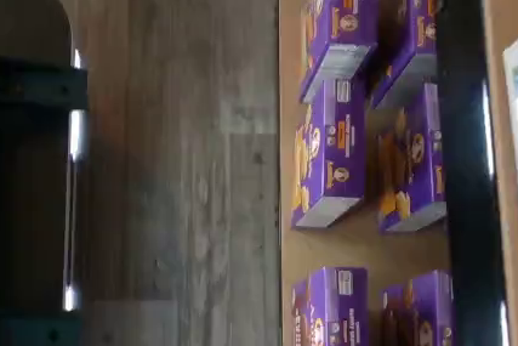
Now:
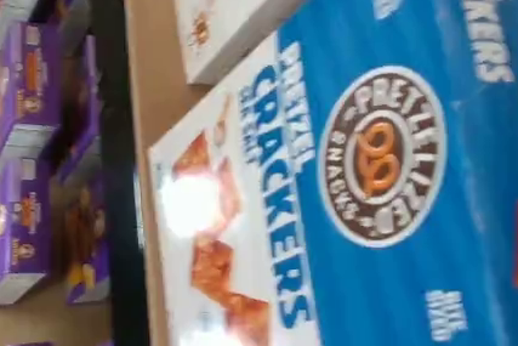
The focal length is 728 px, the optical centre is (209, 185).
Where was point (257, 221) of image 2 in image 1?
out of view
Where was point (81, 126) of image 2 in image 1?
[399, 44]
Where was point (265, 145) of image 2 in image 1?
out of view
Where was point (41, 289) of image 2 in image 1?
[354, 215]
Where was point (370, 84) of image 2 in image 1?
out of view
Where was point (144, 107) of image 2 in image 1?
[499, 2]
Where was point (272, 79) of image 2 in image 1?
out of view
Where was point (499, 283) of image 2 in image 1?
out of view
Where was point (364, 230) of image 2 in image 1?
out of view
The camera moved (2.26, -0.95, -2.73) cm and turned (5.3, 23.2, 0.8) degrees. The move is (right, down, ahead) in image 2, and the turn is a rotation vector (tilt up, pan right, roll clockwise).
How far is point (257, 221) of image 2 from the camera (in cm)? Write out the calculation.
Match in image 1: out of view, so can't triangulate
Depth: about 29.3 cm
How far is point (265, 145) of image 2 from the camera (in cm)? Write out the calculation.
Match in image 1: out of view, so can't triangulate
Depth: about 29.1 cm
